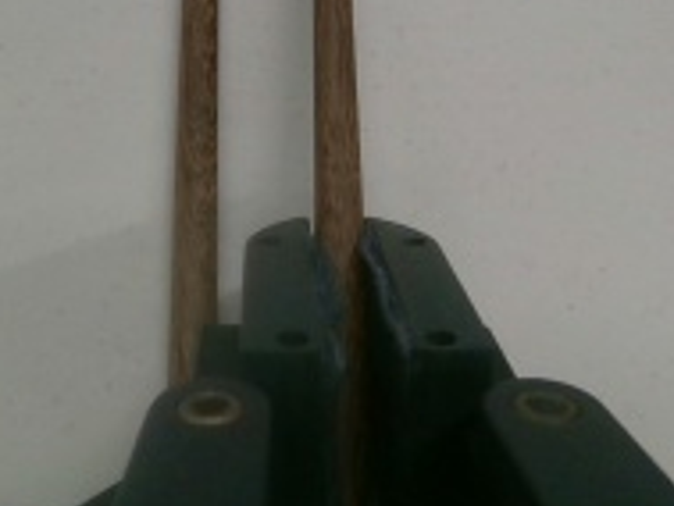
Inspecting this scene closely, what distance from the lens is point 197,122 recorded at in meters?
0.117

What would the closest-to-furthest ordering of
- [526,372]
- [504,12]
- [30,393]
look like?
[30,393]
[526,372]
[504,12]

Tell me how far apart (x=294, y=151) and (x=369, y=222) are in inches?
0.75

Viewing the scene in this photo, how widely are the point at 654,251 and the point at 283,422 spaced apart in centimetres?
9.5

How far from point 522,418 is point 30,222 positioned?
70mm

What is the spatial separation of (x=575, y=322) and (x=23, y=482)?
0.293ft

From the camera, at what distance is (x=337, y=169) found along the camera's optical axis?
0.111 meters

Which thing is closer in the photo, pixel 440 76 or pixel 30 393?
pixel 30 393

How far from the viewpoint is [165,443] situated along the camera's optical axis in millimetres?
63

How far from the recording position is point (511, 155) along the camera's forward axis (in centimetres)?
13.9

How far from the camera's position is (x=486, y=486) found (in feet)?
0.231

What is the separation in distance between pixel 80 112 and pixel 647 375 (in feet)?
0.332

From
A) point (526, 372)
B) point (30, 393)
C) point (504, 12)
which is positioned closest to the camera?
point (30, 393)

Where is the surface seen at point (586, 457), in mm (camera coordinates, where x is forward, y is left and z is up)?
(66, -20, -17)

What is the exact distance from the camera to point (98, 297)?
104 mm

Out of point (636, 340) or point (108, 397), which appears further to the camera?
point (636, 340)

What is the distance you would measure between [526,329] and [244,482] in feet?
0.259

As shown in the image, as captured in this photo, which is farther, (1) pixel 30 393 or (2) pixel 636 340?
(2) pixel 636 340

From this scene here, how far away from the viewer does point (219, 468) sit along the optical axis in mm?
60

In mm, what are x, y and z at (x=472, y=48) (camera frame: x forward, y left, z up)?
(144, -24, 38)

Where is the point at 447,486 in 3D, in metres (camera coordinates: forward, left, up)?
(0.077, -0.011, -0.023)

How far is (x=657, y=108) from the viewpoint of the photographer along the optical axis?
156 mm

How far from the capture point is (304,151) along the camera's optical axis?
11.6cm
